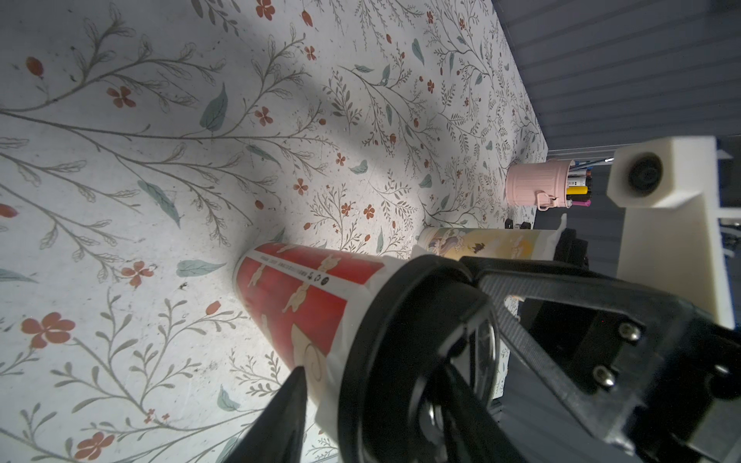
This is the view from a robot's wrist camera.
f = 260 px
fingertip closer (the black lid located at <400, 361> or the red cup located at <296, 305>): The black lid
